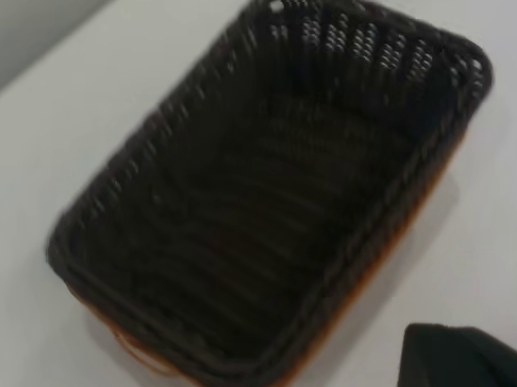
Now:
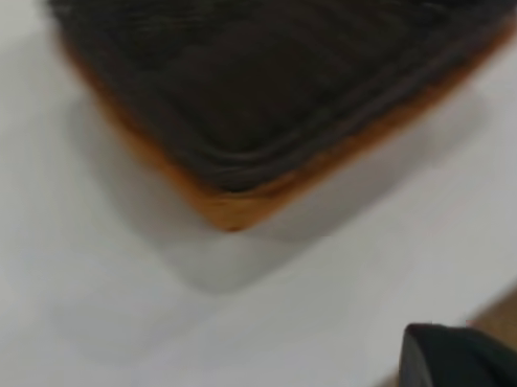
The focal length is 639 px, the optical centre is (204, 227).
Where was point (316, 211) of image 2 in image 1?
[336, 342]
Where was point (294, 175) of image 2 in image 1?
[307, 356]
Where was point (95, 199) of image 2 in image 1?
out of view
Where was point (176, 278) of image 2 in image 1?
out of view
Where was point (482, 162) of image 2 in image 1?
[466, 241]
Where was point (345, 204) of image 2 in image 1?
[359, 326]
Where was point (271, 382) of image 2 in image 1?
out of view
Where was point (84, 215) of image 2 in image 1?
out of view
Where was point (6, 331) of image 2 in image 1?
out of view
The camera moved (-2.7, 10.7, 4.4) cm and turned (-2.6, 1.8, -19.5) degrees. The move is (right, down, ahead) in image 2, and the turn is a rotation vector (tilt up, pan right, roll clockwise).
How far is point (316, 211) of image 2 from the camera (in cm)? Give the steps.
Same point in image 1: (336, 342)
Lens distortion: small
Without the rotation = (336, 342) rotated by (2.6, -1.8, 19.5) degrees = (274, 346)
Parallax in y = 346 - 211 = 135 px
Pixels from centre = 346 - 227 = 119 px
Depth = (focal length * move down - pixels from centre * move ahead) / parallax = (639 * 10.7 - 119 * 4.4) / 135 = (6837.3 - 523.6) / 135 = 6313.7 / 135 = 46.8 cm
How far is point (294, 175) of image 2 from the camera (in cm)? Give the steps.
Same point in image 1: (307, 356)
Lens distortion: small
Without the rotation = (307, 356) rotated by (2.6, -1.8, 19.5) degrees = (243, 349)
Parallax in y = 349 - 175 = 174 px
Pixels from centre = 349 - 227 = 122 px
Depth = (focal length * move down - pixels from centre * move ahead) / parallax = (639 * 10.7 - 122 * 4.4) / 174 = (6837.3 - 536.8) / 174 = 6300.5 / 174 = 36.2 cm
